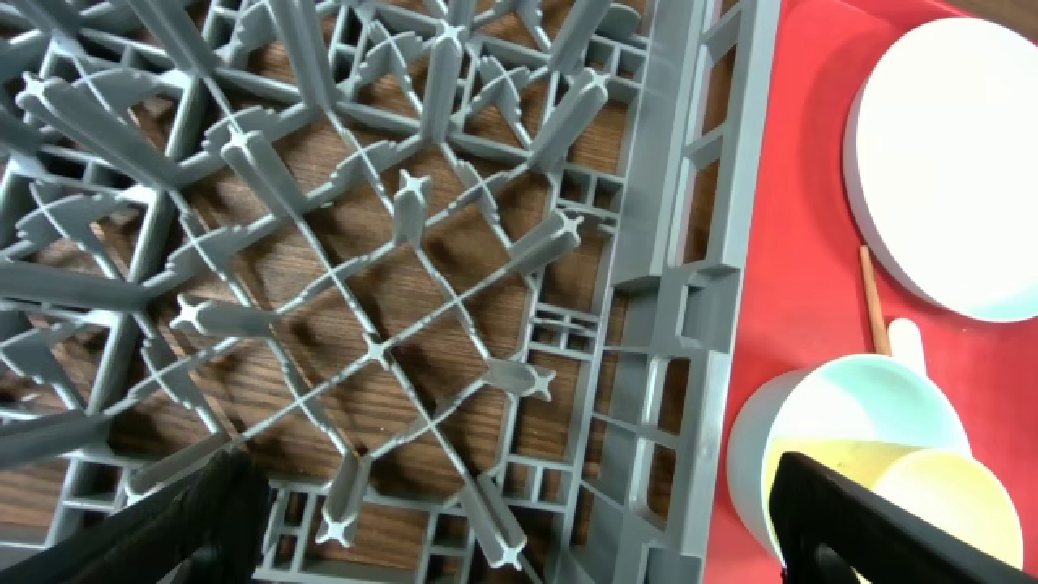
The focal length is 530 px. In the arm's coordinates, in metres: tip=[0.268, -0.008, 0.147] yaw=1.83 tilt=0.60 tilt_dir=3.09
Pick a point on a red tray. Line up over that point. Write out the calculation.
Red tray: pixel (802, 318)
Spot straight below the gripper: (449, 404)
Offset right in the image ≈ 0.197 m
Offset up in the image ≈ 0.044 m
Image right, in the arm's axes = (cos(yaw), sin(yaw)) = (cos(1.83), sin(1.83)) = (-0.256, 0.967)
Image up, in the arm's axes = (-sin(yaw), cos(yaw)) = (-0.967, -0.256)
Move = offset right × image right + offset up × image up = 0.197 × (-0.256, 0.967) + 0.044 × (-0.967, -0.256) = (-0.093, 0.179) m
Target = tip + move = (0.268, -0.008) + (-0.093, 0.179) = (0.175, 0.171) m
Distance to move = √((-0.093)² + 0.179²) = 0.202 m
Lined up already (within 0.02 m)? 0.202 ≥ 0.02, so no
